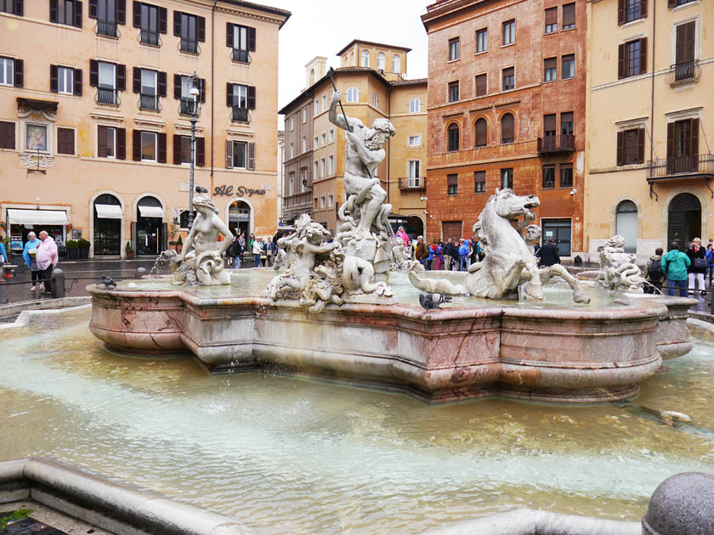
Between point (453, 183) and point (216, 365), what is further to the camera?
point (453, 183)

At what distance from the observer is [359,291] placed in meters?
5.31

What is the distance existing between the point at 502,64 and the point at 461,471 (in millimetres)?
35928

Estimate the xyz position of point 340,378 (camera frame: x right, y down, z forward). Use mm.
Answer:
(-153, 1025, 5199)

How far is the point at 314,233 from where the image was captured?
5527mm

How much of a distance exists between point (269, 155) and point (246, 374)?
33.6m

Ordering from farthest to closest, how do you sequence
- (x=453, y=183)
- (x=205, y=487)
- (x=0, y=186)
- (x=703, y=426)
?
(x=453, y=183), (x=0, y=186), (x=703, y=426), (x=205, y=487)

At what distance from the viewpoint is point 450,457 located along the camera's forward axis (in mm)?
3559

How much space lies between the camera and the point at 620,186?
30.2m

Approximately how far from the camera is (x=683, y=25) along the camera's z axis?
2767 centimetres

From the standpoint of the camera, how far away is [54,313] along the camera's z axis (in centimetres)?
980

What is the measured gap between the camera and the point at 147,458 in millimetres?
3520

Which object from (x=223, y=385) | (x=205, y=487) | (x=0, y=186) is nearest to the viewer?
(x=205, y=487)

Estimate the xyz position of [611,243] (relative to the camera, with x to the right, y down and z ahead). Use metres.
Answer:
(3.48, -0.33, 7.69)

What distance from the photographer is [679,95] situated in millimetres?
27781

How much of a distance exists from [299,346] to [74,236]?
99.2 ft

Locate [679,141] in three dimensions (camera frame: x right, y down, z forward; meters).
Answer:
(15.98, -6.25, 27.88)

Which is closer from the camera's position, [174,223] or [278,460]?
[278,460]

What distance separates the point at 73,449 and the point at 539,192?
33423 mm

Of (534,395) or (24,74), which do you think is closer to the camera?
(534,395)

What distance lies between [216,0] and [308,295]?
116 ft

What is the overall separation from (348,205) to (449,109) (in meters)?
31.2

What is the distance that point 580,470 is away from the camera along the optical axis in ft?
11.0
